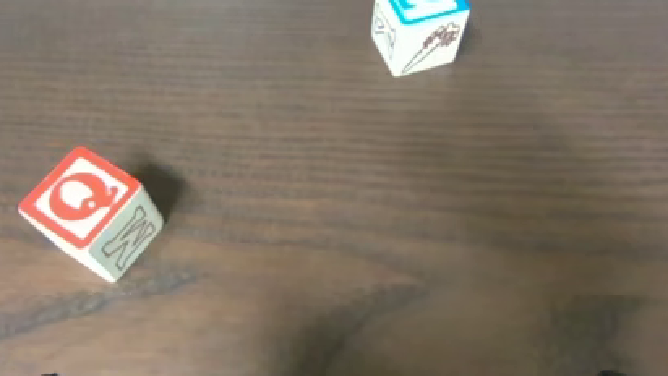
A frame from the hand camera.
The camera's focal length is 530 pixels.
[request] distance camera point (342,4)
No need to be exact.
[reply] 26 cm
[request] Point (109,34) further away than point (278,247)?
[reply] yes
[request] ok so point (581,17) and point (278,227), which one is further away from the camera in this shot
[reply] point (581,17)
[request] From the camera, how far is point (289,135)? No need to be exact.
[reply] 22 cm
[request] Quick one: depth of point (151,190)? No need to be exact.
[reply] 21 cm
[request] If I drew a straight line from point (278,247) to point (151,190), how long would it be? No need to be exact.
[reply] 6 cm
